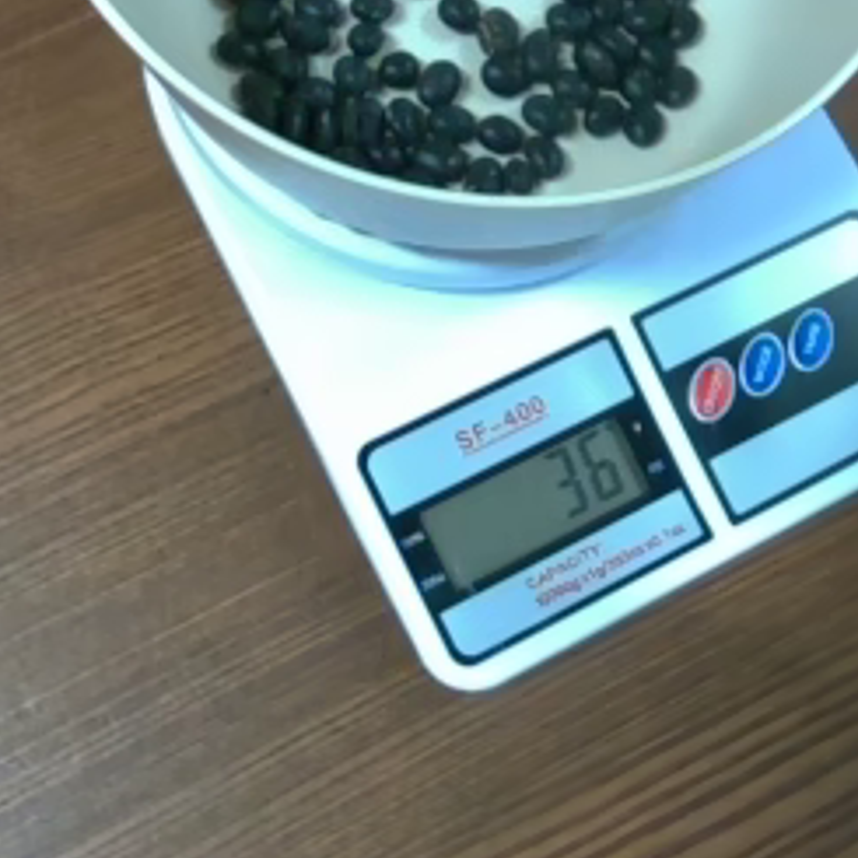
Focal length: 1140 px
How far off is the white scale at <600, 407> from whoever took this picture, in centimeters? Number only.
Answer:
26.6
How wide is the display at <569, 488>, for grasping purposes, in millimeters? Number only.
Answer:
20
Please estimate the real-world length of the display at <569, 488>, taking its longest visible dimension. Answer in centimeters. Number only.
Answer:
5.1
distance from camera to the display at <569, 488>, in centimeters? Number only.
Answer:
26.4
